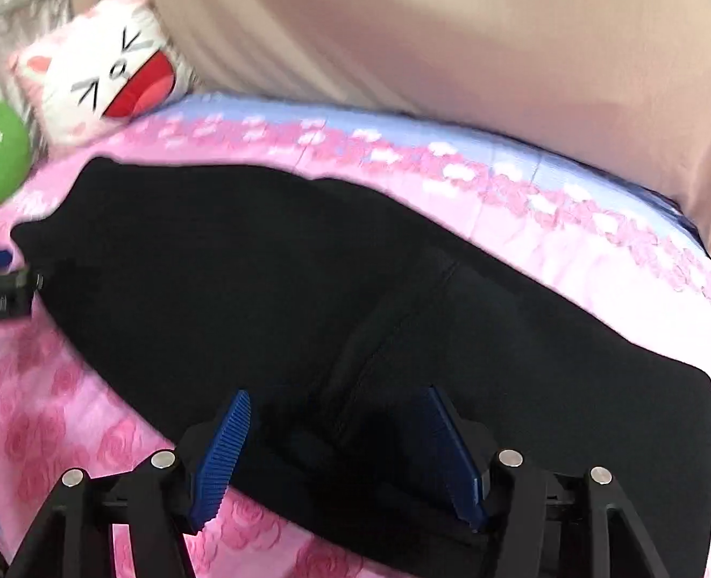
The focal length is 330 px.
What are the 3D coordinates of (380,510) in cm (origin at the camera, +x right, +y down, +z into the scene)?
(1.2, 9.4, 11.8)

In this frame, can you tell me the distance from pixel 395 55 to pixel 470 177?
0.661ft

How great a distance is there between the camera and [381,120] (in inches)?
18.46

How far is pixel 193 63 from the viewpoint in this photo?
523mm

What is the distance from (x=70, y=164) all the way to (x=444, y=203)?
642 millimetres

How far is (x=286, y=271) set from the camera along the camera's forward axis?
0.643ft

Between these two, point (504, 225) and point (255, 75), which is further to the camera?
point (255, 75)

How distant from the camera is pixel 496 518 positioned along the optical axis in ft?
0.185

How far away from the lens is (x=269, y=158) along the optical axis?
371mm

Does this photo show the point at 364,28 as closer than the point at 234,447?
No

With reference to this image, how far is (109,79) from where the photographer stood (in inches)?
16.84

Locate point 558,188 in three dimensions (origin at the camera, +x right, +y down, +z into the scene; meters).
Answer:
(0.267, -0.135, 0.363)

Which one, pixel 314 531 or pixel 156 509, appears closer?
pixel 156 509

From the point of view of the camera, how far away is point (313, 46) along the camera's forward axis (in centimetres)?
40.9

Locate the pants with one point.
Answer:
(281, 281)

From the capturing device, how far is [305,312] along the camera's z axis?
0.179m

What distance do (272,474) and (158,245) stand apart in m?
0.183
